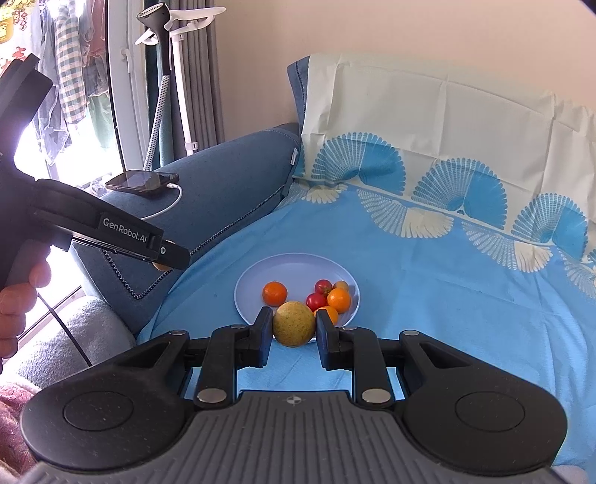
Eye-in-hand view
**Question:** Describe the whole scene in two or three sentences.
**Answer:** A black gripper reaches over a piece of furniture covered in a blue and white cloth with a fan-like pattern, with a round item between its jaws and a plate of small round produce just beyond. On the left, a hand holds another black device in front of a dark blue padded armrest with a phone on it. Behind that, clothes hang by a bright window with a grey curtain, next to a plain beige wall.

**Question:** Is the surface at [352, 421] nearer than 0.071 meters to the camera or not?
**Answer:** Yes.

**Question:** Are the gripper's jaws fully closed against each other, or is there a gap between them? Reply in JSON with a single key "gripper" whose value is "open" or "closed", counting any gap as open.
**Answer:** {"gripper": "open"}

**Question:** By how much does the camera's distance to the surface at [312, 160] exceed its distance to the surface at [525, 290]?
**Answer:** The gap is 0.314 meters.

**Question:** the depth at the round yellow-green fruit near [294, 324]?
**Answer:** Maybe 0.130 meters.

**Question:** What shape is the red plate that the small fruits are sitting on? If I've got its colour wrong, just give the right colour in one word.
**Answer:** Purple

